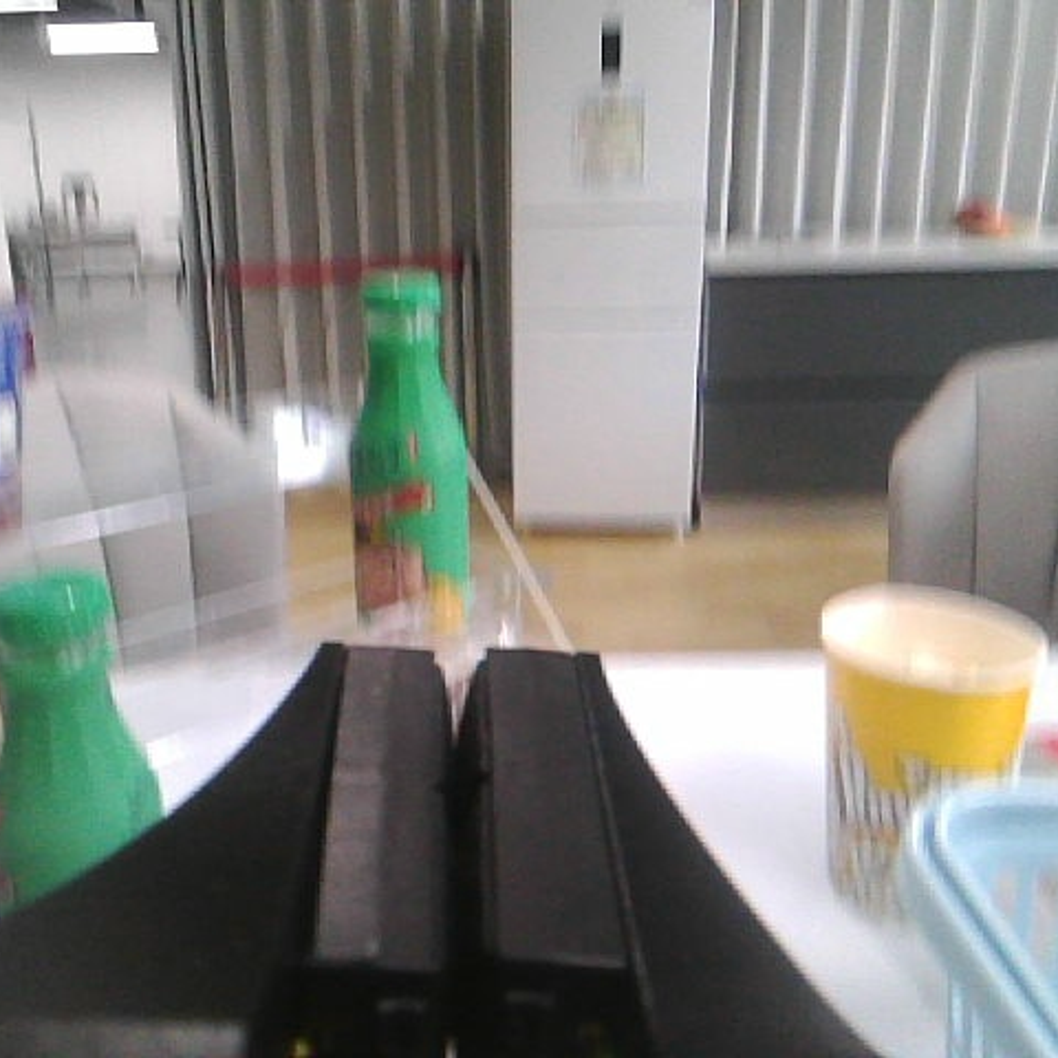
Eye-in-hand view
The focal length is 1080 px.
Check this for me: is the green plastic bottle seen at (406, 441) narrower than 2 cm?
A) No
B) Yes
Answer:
A)
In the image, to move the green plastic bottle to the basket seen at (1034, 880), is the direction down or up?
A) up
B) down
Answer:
B)
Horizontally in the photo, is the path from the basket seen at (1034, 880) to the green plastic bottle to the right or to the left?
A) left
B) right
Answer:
A)
